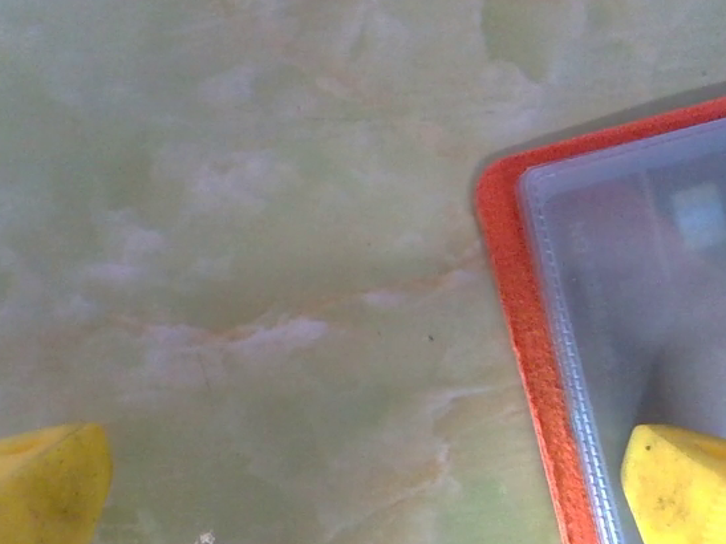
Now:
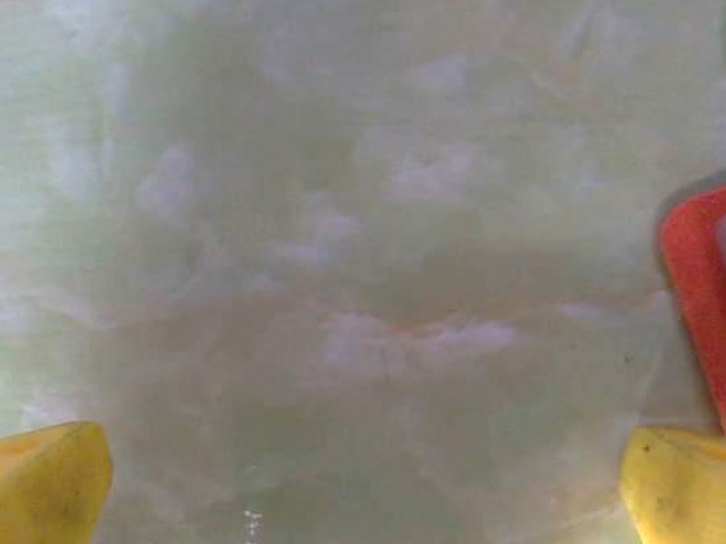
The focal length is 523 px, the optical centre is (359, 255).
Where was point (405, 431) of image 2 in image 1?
[230, 433]
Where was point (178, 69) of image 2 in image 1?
out of view
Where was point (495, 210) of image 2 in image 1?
[293, 210]
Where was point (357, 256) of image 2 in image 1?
[166, 268]
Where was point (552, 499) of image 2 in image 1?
[377, 479]
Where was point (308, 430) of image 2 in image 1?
[136, 444]
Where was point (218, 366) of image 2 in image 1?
[39, 392]
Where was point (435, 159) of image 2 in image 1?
[232, 167]
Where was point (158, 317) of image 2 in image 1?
out of view
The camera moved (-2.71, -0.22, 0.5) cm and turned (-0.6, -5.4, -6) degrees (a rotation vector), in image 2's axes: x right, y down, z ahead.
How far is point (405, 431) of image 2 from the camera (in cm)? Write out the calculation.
In image 1: (230, 433)
Lens distortion: small
Corrected for the turn = (230, 433) rotated by (0.6, 5.4, 6) degrees = (264, 412)
Parallax in x = 264 - 405 = -141 px
Pixels from centre = 264 - 359 = -95 px
Depth = (focal length * move right - pixels from centre * move ahead) / parallax = (523 * (-2.71) - (-95) * 0.5) / (-141) = (-1417.33 - (-47.5)) / (-141) = -1369.83 / (-141) = 9.7 cm
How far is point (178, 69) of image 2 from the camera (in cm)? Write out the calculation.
In image 1: out of view, so can't triangulate
Depth by eye ≈ 10.0 cm
